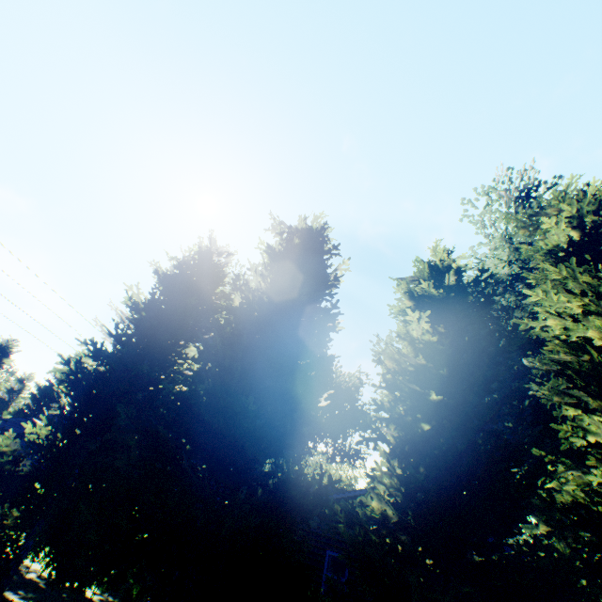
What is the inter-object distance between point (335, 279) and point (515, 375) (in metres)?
12.1

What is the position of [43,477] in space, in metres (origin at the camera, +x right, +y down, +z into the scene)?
(-6.05, 4.15, 7.07)

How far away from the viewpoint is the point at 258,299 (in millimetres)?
9469

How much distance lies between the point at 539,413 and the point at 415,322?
415 inches

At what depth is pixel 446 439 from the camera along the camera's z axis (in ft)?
23.6

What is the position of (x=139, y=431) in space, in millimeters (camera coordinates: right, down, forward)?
(-3741, 3021, 6980)

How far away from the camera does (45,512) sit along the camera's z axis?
7.05 metres

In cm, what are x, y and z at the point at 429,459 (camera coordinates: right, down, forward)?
(245, 303, 575)

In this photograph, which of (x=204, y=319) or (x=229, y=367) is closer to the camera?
(x=229, y=367)

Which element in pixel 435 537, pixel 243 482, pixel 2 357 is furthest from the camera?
pixel 2 357

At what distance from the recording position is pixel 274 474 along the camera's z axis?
8.19m

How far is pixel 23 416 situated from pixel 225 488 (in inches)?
3206

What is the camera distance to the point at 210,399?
7656mm

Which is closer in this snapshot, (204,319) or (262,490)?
(262,490)

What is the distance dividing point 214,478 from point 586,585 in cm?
711

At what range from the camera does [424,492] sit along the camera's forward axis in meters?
6.34

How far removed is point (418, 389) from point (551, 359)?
195 inches

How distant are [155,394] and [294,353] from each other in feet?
15.0

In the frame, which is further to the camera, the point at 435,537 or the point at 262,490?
the point at 262,490

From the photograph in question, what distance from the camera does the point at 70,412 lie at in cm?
881

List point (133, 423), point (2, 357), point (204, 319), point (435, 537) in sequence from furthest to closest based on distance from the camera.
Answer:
point (2, 357) > point (204, 319) > point (133, 423) > point (435, 537)

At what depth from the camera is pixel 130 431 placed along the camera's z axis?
22.5 feet

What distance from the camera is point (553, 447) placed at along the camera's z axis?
6.59 meters
